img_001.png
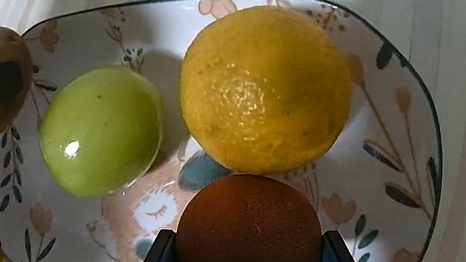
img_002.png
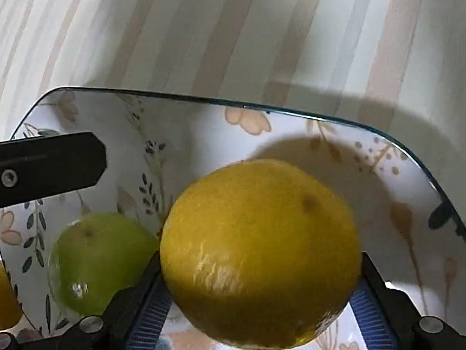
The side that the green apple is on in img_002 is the left.
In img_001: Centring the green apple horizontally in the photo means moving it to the right.
